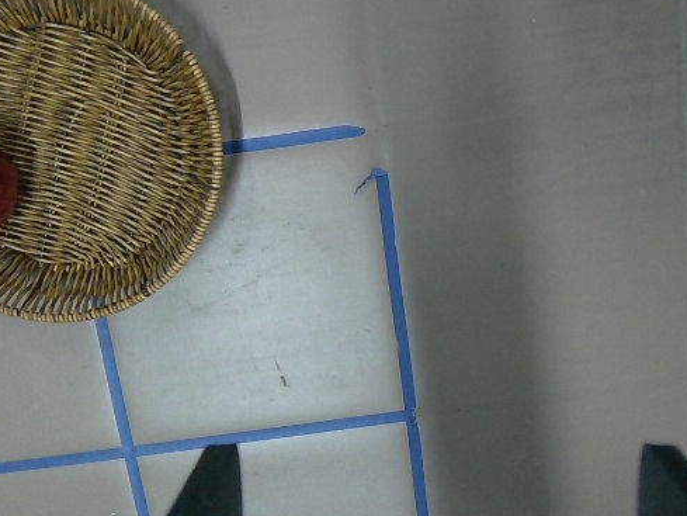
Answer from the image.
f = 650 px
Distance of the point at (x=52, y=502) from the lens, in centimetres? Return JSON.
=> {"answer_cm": 56.3}
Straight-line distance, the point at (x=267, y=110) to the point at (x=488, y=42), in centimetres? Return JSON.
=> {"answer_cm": 17.3}
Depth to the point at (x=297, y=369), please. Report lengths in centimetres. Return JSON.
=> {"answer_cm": 53.5}
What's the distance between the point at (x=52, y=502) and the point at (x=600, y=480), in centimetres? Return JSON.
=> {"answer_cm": 46.5}
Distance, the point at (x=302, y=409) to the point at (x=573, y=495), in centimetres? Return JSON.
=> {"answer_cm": 24.4}
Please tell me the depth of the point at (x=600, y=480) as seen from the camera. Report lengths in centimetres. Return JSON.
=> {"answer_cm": 55.0}
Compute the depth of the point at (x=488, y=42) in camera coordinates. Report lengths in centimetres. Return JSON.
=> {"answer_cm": 48.2}
